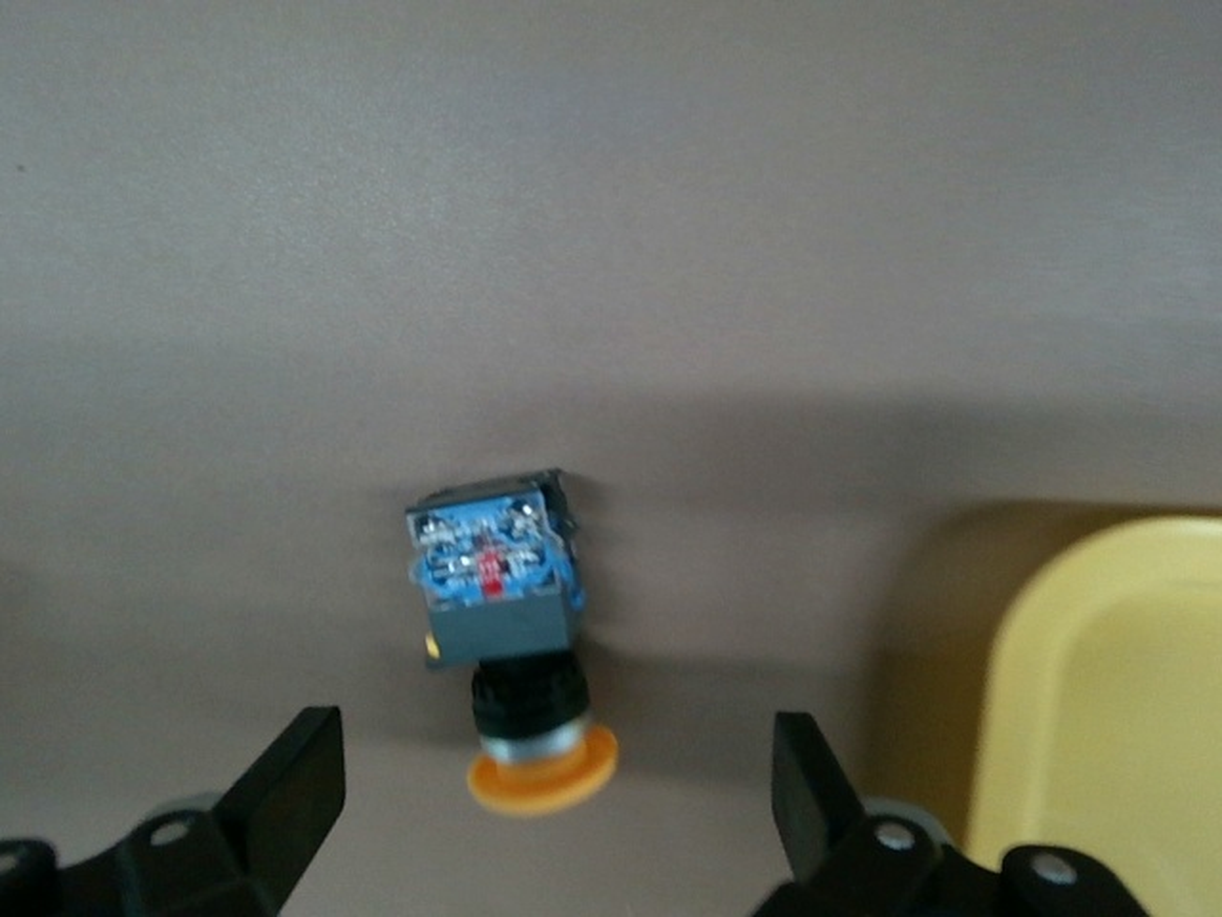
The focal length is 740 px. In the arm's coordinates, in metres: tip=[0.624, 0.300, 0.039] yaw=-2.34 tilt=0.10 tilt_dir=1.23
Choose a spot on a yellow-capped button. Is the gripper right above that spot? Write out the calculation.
Yellow-capped button: pixel (501, 623)
Going straight down, the gripper lands at: (576, 697)
Offset right in the picture ~ -0.016 m
Offset up in the picture ~ 0.021 m
Picture right, in the arm's axes = (cos(yaw), sin(yaw)) = (cos(-2.34), sin(-2.34)) = (-0.696, -0.718)
Picture up, in the arm's axes = (-sin(yaw), cos(yaw)) = (0.718, -0.696)
Move = offset right * picture right + offset up * picture up = -0.016 * (-0.696, -0.718) + 0.021 * (0.718, -0.696) = (0.026, -0.003) m
Target = tip + move = (0.624, 0.300) + (0.026, -0.003) = (0.650, 0.297) m
Length of the move = sqrt(0.026**2 + (-0.003)**2) = 0.026 m
Lined up (within 0.02 m)? 0.026 >= 0.02, so no
